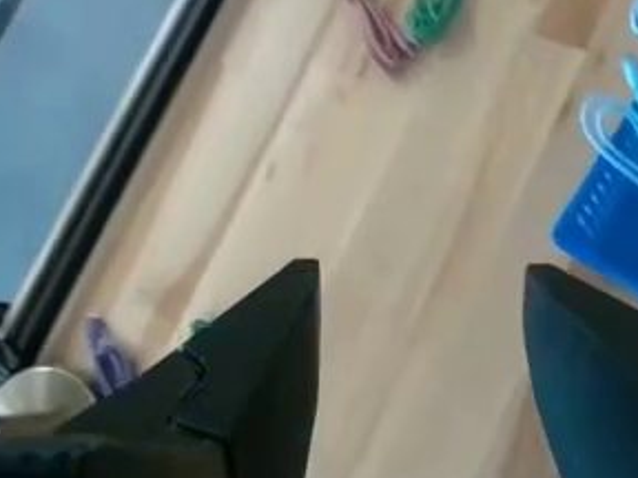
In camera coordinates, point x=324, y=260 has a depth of 19.2 inches.
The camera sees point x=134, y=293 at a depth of 21.1 inches.
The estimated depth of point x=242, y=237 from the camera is 20.2 inches.
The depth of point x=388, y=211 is 18.8 inches.
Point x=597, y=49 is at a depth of 17.6 inches.
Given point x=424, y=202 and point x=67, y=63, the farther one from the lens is point x=67, y=63.
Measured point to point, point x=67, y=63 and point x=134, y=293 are 59.6 inches apart.
